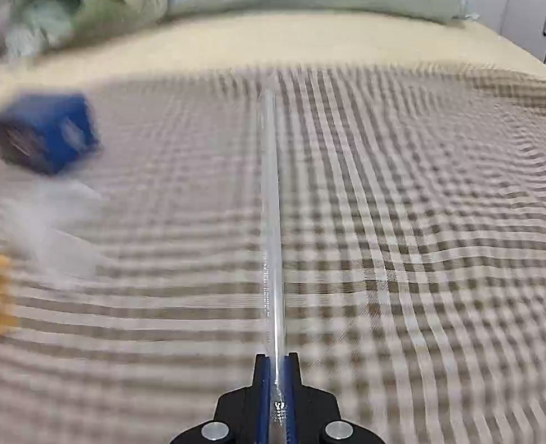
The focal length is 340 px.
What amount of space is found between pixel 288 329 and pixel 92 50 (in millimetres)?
819

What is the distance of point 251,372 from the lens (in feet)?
0.478

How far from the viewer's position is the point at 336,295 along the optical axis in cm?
17.5

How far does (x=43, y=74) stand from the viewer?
0.589 m

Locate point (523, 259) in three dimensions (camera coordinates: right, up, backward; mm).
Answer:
(172, -19, -190)

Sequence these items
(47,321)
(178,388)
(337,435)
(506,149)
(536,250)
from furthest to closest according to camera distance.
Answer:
(506,149), (536,250), (47,321), (178,388), (337,435)

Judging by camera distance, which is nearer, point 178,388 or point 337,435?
point 337,435

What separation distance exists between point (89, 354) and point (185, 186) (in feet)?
0.448

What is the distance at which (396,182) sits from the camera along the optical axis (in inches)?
9.66

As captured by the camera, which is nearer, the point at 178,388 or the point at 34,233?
the point at 178,388

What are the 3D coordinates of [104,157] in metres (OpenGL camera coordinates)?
(-0.154, 0.064, -0.286)

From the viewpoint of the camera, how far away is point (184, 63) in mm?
470

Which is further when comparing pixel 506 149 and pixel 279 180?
pixel 506 149

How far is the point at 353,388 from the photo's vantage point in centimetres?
13.7

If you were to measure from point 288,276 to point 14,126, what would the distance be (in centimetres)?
29.3

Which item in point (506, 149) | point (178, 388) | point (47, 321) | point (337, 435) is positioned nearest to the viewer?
point (337, 435)

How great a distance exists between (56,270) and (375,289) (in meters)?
0.197

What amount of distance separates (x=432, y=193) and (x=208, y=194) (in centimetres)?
16.3

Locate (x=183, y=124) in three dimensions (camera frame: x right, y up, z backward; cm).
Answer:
(-8.6, 9.7, -32.0)

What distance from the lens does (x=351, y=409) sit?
0.428 feet

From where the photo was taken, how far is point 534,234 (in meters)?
0.207

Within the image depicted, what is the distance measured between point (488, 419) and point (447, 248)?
109mm

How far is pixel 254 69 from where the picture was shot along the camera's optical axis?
429 millimetres
